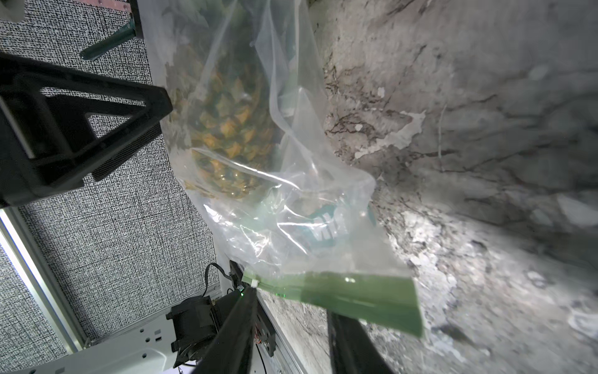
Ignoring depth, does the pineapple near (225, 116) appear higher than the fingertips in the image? Yes
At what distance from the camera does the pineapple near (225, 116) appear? 14.4 centimeters
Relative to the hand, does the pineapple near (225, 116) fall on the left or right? Left
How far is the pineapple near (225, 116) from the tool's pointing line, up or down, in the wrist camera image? Up by 6.1 centimeters
